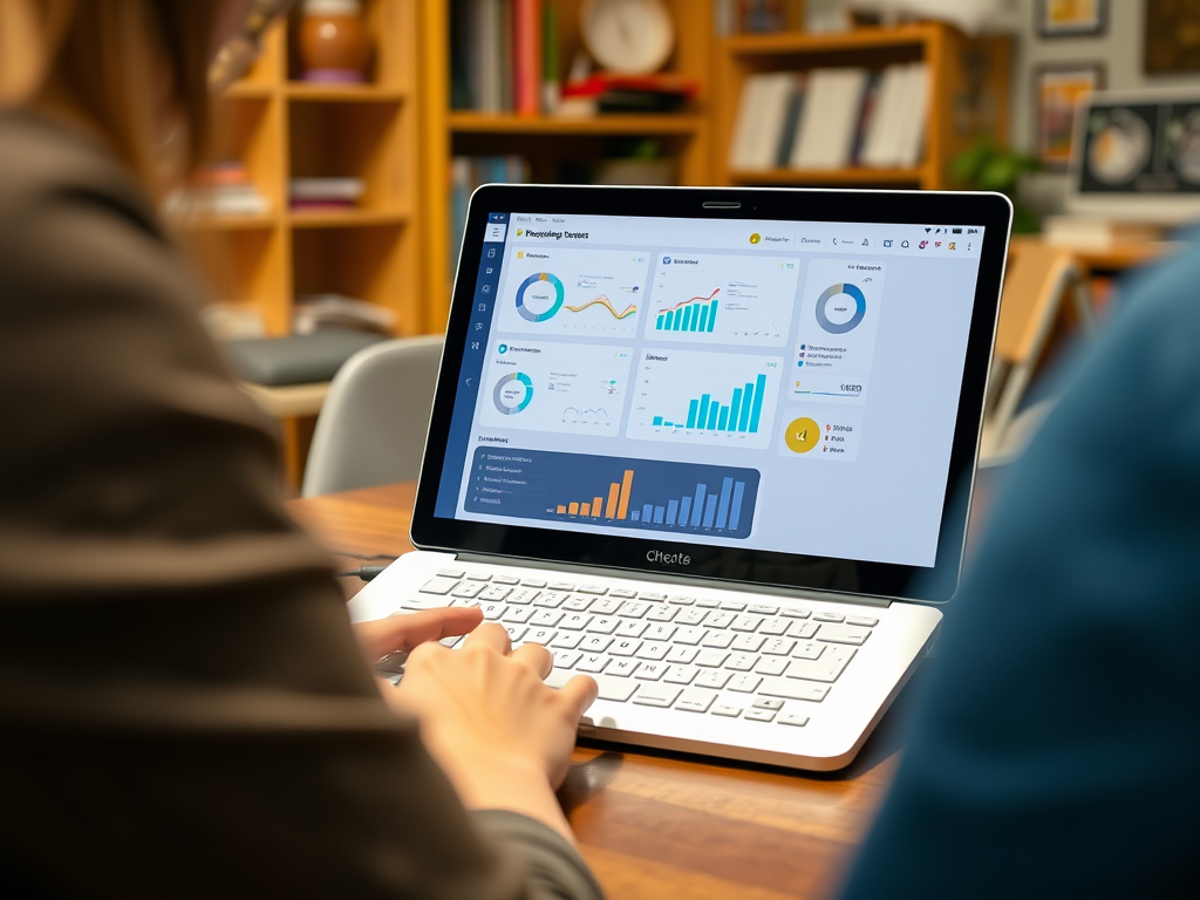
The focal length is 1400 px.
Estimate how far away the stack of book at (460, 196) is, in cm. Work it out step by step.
Edges: (457, 156), (457, 267)
Physical size ≈ 31.6 cm
Size in the image = 267 - 156 = 111 px
Depth = focal length · physical size / size in the image = 1400 · 31.6 / 111 = 398.6 cm
